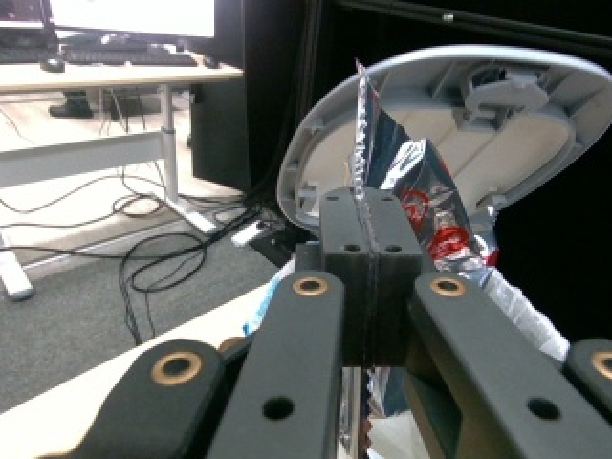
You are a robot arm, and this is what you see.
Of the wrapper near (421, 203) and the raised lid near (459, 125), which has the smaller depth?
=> wrapper
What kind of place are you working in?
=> I'm in an indoor office or lab space with a computer desk and cables on the floor.
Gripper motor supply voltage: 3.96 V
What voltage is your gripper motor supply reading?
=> 3.96 V
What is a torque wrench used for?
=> It is used to tighten bolts or nuts to a specific torque.
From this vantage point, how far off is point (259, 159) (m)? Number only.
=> 1.9
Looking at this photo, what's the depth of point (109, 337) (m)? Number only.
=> 1.4
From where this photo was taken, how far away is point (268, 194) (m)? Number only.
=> 2.1
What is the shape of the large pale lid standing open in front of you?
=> It has a rounded, oval-like outline with a curved rim.
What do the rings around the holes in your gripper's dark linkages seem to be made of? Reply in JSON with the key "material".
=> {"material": "brass-coloured metal"}
